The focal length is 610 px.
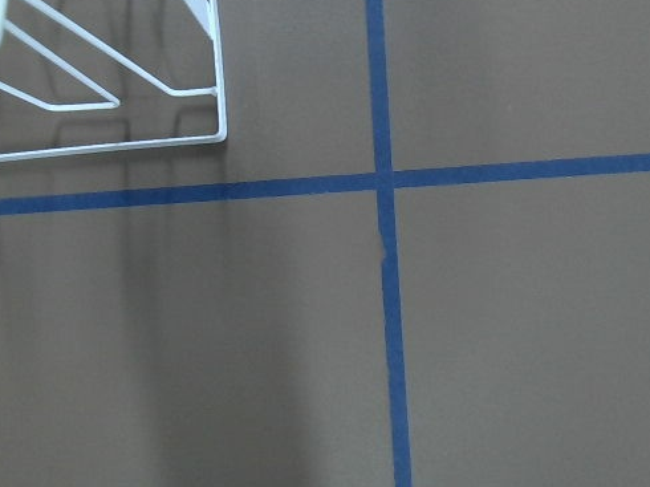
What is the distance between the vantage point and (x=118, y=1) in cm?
35.3

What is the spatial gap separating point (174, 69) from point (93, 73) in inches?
1.90

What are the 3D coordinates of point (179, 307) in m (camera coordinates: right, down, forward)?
(-0.084, 0.037, 0.355)

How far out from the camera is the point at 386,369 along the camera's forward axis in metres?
0.349

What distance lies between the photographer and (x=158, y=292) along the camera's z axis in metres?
0.355

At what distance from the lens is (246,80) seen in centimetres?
35.1

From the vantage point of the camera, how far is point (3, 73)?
1.171ft

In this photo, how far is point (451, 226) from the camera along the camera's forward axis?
347 millimetres

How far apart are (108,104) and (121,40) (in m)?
0.040

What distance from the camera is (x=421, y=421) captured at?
349 millimetres

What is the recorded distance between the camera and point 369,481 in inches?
13.81

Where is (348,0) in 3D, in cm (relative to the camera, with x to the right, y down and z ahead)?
(1.3, -13.9, 34.8)

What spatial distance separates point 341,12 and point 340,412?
0.228 meters

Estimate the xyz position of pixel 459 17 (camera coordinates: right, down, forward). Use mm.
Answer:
(76, -127, 345)

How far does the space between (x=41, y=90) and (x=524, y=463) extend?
350 millimetres

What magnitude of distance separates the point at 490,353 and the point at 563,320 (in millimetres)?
44

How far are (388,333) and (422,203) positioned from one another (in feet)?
0.250

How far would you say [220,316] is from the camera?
35.4 cm
